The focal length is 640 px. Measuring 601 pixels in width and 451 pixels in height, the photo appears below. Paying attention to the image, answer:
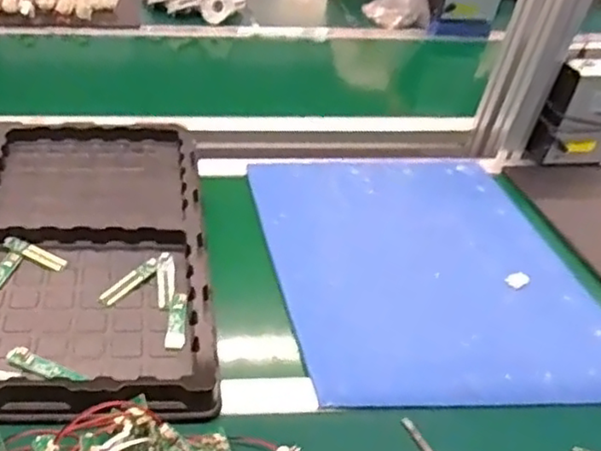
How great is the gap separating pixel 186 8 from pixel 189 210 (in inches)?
32.26

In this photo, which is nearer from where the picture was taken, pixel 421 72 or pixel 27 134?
pixel 27 134

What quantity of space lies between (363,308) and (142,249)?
27.2 centimetres

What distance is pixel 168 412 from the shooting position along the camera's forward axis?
560 mm

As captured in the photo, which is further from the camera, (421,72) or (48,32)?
(421,72)

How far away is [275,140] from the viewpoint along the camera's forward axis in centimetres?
112.9

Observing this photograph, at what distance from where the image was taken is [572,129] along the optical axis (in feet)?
3.463

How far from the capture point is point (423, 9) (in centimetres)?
158.7

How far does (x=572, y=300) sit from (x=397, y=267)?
196mm

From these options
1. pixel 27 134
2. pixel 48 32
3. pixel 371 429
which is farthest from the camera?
pixel 48 32

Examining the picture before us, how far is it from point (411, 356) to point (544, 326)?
15.8 cm

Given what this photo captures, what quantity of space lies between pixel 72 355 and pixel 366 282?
0.366 meters

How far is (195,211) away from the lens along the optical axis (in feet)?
2.668

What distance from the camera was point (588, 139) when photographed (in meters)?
1.072

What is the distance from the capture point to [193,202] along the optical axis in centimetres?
82.9

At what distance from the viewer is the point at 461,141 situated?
47.77 inches

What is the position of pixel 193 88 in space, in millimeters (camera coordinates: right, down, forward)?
(-277, -341, 1653)

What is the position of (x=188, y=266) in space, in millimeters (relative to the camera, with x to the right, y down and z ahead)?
(-129, 47, 723)

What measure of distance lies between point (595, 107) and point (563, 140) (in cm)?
5.6

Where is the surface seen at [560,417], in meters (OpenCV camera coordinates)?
(0.246, 0.189, 0.655)

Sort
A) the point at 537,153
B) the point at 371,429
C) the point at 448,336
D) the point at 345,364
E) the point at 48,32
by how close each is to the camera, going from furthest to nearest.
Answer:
1. the point at 48,32
2. the point at 537,153
3. the point at 448,336
4. the point at 345,364
5. the point at 371,429

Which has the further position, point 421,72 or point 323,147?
point 421,72

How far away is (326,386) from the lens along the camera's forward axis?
640 mm
